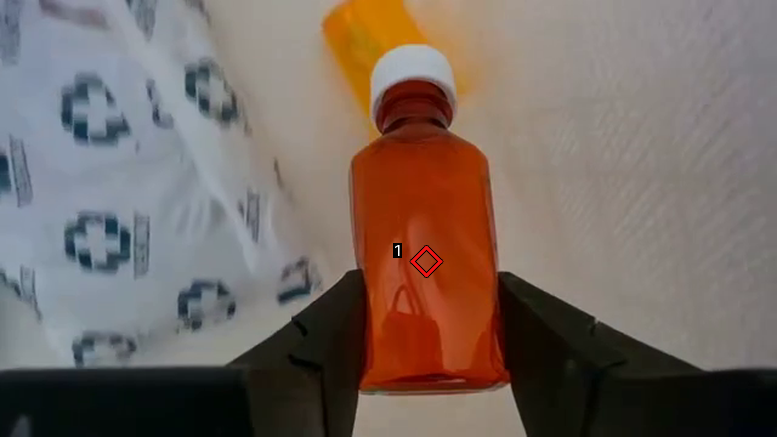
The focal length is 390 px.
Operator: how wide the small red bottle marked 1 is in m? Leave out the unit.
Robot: 0.035
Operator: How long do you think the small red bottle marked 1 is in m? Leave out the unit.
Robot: 0.092
